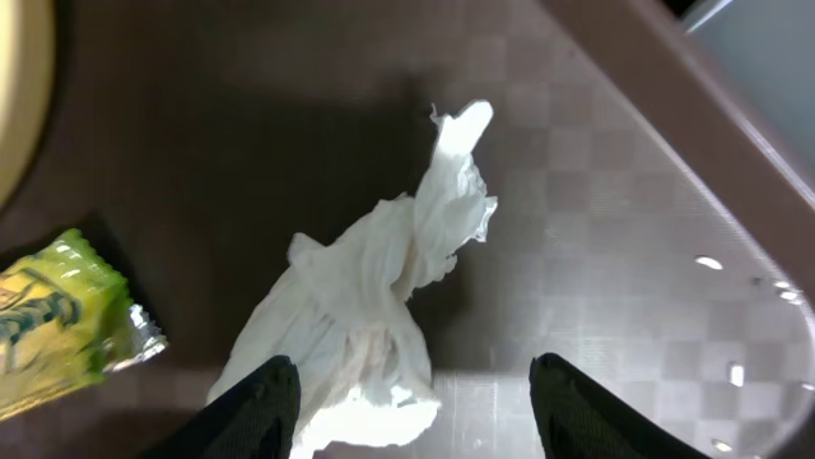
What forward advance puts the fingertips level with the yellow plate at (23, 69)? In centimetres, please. 4.8
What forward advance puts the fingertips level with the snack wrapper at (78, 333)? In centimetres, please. 2.5
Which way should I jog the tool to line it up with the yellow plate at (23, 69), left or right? left
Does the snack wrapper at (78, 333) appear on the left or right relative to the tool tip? left
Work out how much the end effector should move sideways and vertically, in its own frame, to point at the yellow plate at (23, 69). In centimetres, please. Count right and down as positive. [-10.4, -6.2]
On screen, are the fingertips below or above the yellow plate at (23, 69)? below
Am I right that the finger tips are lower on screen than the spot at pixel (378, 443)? no
